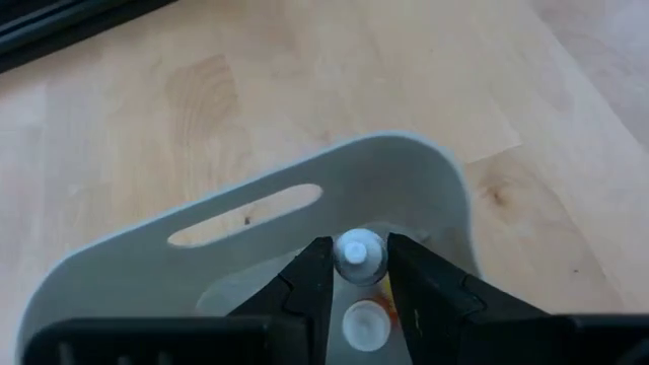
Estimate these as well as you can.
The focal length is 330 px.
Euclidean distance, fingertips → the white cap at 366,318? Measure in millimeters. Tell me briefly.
The straight-line distance between the gripper tips and the white cap at 366,318 is 26 millimeters.
